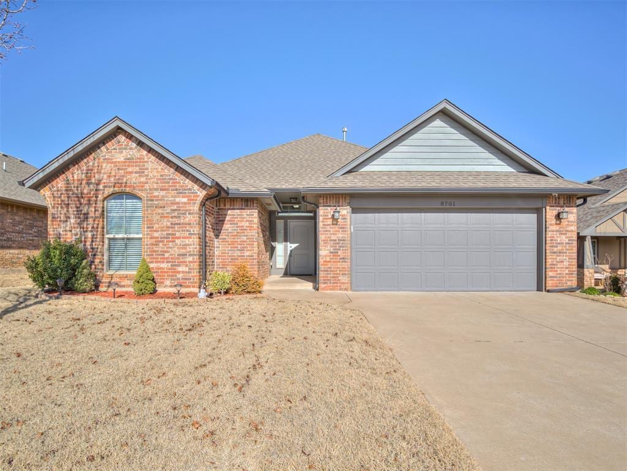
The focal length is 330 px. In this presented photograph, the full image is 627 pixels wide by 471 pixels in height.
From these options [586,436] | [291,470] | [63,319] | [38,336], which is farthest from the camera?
[63,319]

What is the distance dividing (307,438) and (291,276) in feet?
37.3

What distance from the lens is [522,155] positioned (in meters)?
10.8

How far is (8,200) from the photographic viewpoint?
13.4 m

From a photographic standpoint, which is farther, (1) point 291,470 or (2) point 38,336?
(2) point 38,336

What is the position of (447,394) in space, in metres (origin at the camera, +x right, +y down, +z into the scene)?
(1.45, 1.72, 3.53)

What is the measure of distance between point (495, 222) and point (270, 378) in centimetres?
919

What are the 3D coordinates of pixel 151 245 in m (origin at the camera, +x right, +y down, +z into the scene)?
(-4.36, 0.27, 8.74)

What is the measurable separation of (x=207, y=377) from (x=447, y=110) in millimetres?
10778

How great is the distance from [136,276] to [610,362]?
9.38 meters

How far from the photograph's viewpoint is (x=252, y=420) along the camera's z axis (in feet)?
9.55

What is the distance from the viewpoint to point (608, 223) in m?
11.7

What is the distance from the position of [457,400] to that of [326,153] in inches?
551

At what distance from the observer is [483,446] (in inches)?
104

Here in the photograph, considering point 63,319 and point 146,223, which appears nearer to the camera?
point 63,319

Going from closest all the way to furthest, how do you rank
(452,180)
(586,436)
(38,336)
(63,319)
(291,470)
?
(291,470) < (586,436) < (38,336) < (63,319) < (452,180)

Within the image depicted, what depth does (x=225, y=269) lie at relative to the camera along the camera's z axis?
10219mm

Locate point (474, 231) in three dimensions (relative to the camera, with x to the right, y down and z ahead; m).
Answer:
(5.04, -0.12, 10.19)

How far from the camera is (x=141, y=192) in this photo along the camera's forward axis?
8805mm

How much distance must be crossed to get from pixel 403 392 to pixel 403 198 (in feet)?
24.1

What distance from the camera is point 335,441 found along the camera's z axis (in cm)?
261

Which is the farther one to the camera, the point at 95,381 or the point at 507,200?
the point at 507,200

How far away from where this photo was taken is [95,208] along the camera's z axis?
8867mm
